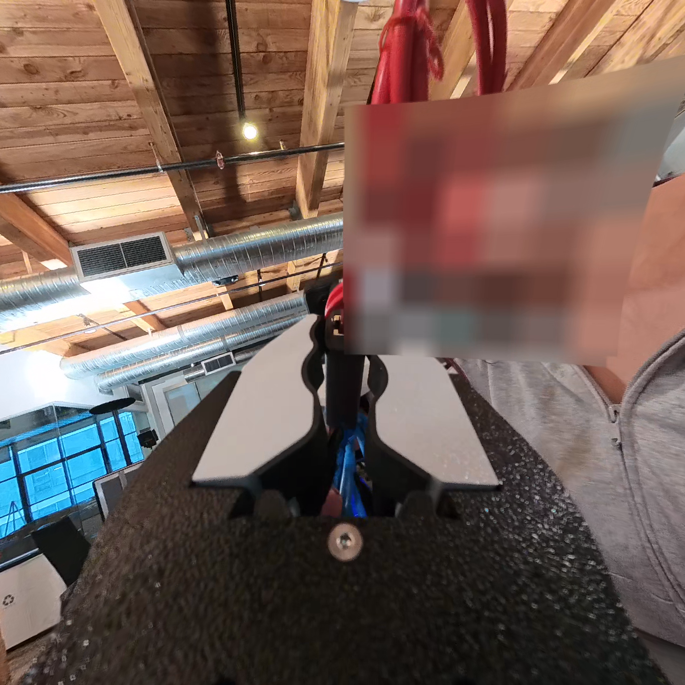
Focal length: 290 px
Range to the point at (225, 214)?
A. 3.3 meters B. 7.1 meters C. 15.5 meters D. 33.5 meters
A.
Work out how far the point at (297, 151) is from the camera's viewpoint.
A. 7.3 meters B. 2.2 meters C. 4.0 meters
B.
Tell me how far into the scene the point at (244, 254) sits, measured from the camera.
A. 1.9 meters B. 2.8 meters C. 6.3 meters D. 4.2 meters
B.
